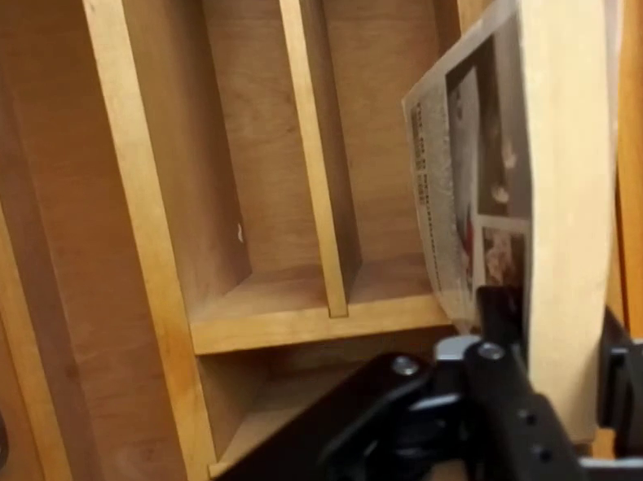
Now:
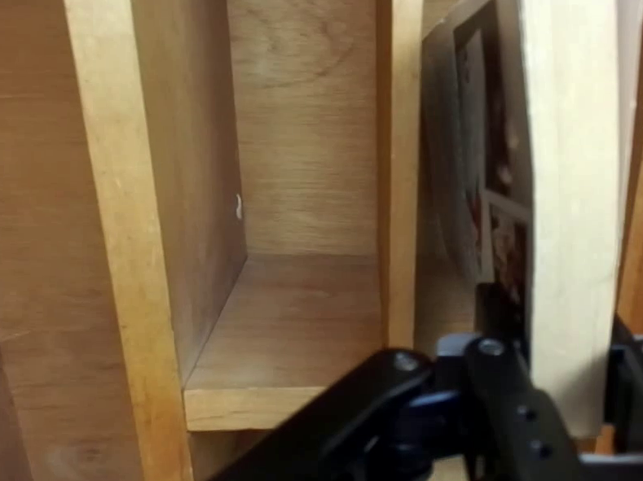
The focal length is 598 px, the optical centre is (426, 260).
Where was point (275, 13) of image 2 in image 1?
[252, 93]
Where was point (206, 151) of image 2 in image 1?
[204, 182]
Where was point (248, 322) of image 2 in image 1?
[241, 298]
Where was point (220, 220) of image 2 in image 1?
[220, 233]
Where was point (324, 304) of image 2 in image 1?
[300, 285]
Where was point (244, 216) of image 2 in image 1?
[245, 240]
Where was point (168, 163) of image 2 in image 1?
[169, 175]
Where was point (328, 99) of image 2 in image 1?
[297, 148]
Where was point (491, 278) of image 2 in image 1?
moved
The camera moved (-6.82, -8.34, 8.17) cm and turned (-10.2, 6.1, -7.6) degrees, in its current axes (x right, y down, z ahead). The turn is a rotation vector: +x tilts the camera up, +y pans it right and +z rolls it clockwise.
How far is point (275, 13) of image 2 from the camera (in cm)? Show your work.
Match in image 1: (252, 93)
Lens distortion: small
With the camera's turn undone = (252, 93) rotated by (10.2, -6.1, 7.6) degrees = (199, -67)
Shift in y = -67 - 13 = -80 px
Pixels from centre = -67 - 260 = -327 px
Depth = (focal length * move down - pixels from centre * move ahead) / shift = (598 * (-8.34) - (-327) * 8.17) / (-80) = (-4987.32 - (-2671.59)) / (-80) = -2315.73 / (-80) = 28.9 cm
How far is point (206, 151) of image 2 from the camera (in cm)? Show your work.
Match in image 1: (204, 182)
Lens distortion: small
With the camera's turn undone = (204, 182) rotated by (10.2, -6.1, 7.6) degrees = (137, 27)
Shift in y = 27 - 151 = -124 px
Pixels from centre = 27 - 260 = -233 px
Depth = (focal length * move down - pixels from centre * move ahead) / shift = (598 * (-8.34) - (-233) * 8.17) / (-124) = (-4987.32 - (-1903.61)) / (-124) = -3083.71 / (-124) = 24.9 cm
